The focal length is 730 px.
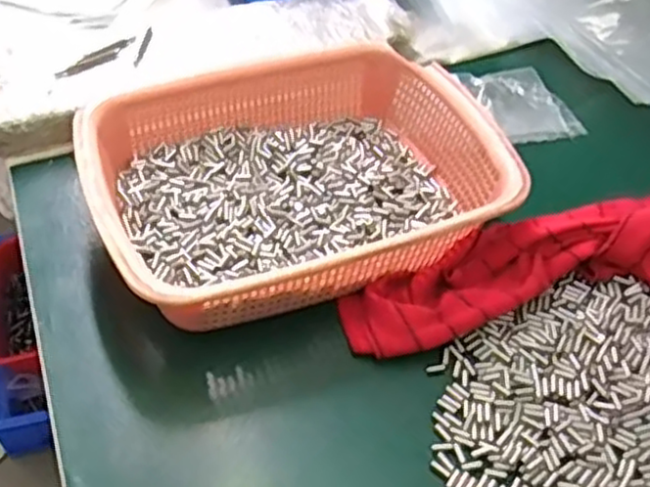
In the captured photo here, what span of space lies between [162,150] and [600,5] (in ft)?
1.862

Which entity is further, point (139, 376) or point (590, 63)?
point (590, 63)

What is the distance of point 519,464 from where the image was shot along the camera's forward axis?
1.484ft

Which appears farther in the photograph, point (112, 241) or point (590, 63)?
point (590, 63)

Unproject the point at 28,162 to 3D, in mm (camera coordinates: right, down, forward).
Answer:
(-246, -67, 597)

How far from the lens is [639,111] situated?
72.3 cm

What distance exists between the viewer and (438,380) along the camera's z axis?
49.0 cm

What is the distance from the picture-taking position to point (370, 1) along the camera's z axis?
734 millimetres

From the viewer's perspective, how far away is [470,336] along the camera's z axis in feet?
1.681

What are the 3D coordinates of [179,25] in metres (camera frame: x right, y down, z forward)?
(-0.140, -0.209, 0.698)

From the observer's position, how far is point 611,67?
762 mm

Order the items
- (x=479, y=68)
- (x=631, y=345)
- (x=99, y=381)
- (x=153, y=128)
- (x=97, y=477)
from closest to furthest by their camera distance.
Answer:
(x=97, y=477) → (x=99, y=381) → (x=631, y=345) → (x=153, y=128) → (x=479, y=68)

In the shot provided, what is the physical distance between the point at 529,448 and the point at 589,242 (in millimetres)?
165

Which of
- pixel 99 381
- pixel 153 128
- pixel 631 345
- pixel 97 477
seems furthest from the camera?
pixel 153 128

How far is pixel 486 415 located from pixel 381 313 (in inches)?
3.67

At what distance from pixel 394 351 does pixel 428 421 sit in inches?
2.02

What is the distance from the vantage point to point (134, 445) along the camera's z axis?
17.28 inches

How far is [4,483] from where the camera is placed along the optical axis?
1.155m

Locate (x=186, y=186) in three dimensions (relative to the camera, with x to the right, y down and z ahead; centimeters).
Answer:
(-10.6, -4.4, 55.4)

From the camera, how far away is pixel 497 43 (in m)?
0.763

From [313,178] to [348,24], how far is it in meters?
0.206

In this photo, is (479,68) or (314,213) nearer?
(314,213)

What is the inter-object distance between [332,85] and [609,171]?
30.4 cm
